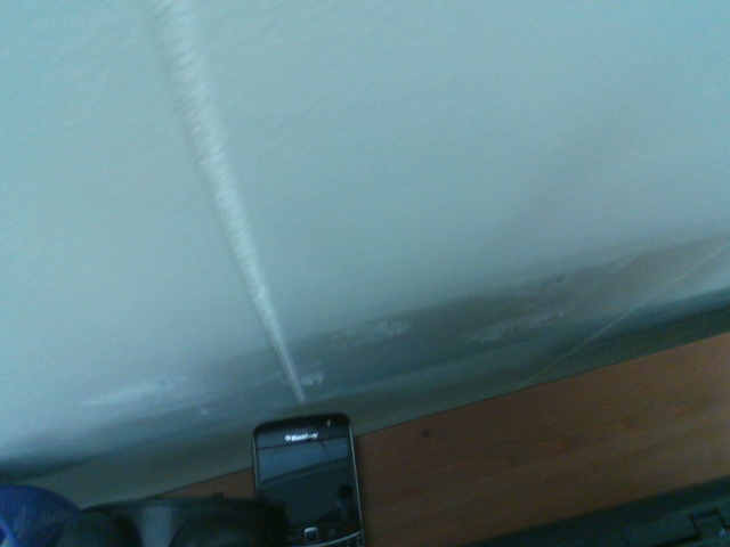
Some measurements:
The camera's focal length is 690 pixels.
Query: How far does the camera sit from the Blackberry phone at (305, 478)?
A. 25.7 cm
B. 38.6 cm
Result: B.
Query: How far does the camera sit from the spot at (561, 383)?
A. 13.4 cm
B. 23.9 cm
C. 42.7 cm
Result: C.
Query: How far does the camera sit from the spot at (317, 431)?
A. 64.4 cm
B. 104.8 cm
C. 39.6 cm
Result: C.
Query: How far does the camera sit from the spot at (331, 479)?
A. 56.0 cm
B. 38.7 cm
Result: B.
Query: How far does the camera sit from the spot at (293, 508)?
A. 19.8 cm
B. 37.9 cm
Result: B.
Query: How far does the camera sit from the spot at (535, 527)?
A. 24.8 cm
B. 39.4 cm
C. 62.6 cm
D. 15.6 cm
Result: B.
